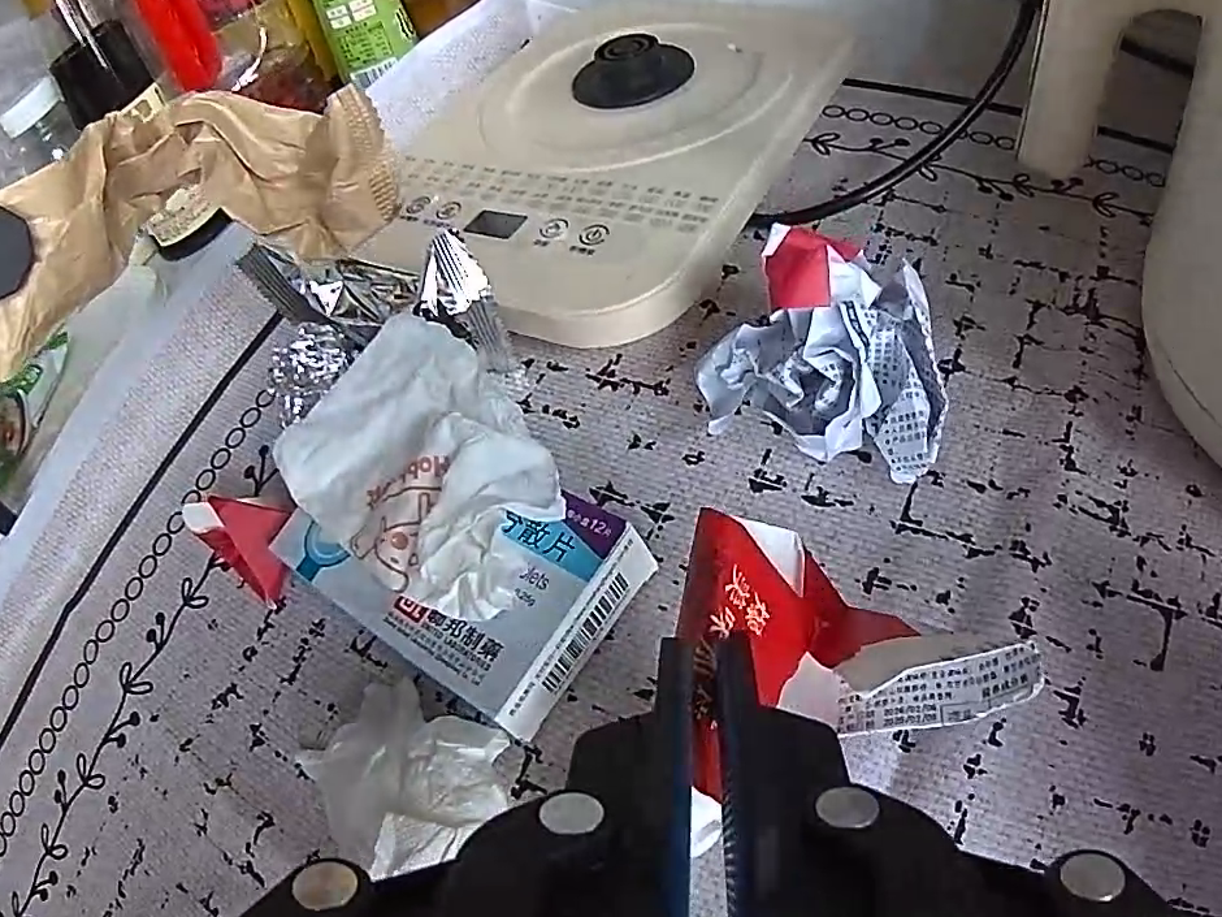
the tissue at column 416, row 458 aperture needed:
2.5 inches
the tissue at column 416, row 458 distance from lens:
8.6 inches
